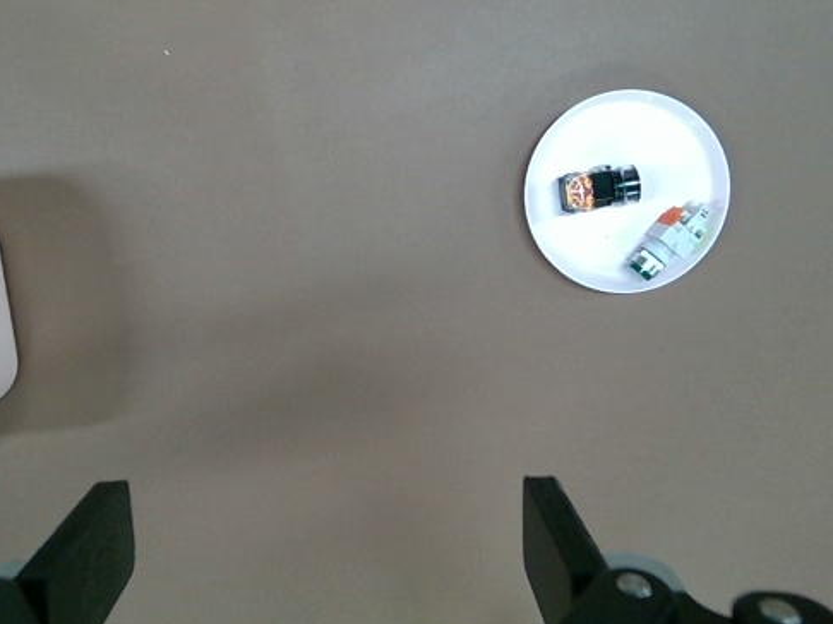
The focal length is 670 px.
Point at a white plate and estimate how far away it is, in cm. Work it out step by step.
Pixel: (650, 131)
Opposite edges: (554, 264), (699, 119)
Apparent size = √((699 − 554)² + (264 − 119)²) = 205 px
Actual size ≈ 18.5 cm
Depth = focal length × actual size ÷ apparent size = 670 × 18.5 ÷ 205 = 60.5 cm
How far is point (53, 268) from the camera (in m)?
0.653
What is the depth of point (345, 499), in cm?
66.8
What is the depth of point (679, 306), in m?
0.630
